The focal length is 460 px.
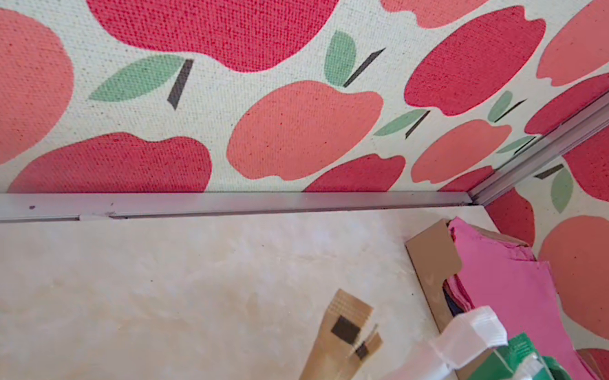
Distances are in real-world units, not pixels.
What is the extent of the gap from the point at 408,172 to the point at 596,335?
16.04 inches

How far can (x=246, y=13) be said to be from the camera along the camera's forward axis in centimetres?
31.2

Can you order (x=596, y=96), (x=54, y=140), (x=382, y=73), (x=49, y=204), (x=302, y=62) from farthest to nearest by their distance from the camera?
(x=596, y=96), (x=382, y=73), (x=302, y=62), (x=49, y=204), (x=54, y=140)

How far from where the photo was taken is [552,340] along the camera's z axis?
624 mm

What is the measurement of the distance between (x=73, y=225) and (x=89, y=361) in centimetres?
9.6

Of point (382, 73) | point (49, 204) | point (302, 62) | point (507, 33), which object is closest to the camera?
point (49, 204)

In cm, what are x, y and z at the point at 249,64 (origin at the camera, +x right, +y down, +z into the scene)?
(-4.5, -8.9, 35.3)

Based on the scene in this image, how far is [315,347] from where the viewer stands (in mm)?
136

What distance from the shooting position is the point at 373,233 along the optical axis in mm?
587

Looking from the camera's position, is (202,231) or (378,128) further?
(378,128)

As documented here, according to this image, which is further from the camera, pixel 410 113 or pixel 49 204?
pixel 410 113

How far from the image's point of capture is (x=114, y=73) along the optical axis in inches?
11.43

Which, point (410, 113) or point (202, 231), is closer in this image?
point (202, 231)

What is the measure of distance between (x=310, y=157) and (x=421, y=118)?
0.496ft

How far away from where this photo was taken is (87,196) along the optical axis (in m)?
0.360

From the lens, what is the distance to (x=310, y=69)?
397 millimetres

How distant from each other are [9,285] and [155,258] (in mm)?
110

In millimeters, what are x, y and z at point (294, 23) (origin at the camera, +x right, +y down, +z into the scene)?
(-10, -114, 344)

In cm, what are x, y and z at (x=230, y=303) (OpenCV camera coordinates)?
(-6.4, 8.9, 38.0)

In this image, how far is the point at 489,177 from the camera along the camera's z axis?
0.894m

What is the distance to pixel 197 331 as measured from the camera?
34.4 cm

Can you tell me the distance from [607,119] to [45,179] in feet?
2.651

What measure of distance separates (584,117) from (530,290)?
306mm
